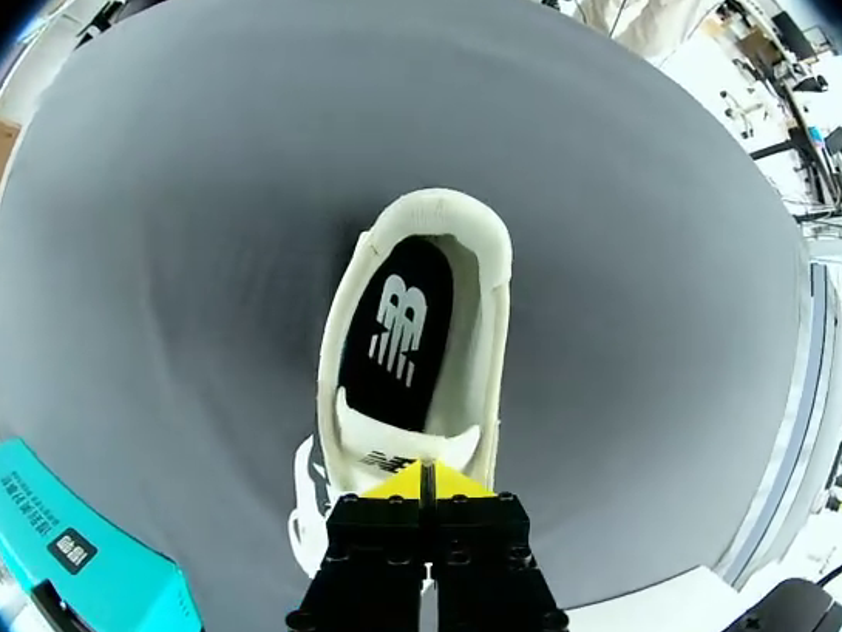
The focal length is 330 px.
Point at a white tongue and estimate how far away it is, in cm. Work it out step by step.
Position in the image: (365, 434)
Edges: (337, 417), (472, 455)
Size in the image = sqrt((472 - 337)^2 + (455 - 417)^2) = 140 px
Actual size: about 5.4 cm
Depth = focal length * actual size / size in the image = 330 * 5.4 / 140 = 12.7 cm
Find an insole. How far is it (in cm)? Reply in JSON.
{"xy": [399, 323], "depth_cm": 17.1}
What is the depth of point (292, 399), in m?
0.206
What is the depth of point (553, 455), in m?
0.235
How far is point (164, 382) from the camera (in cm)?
19.2
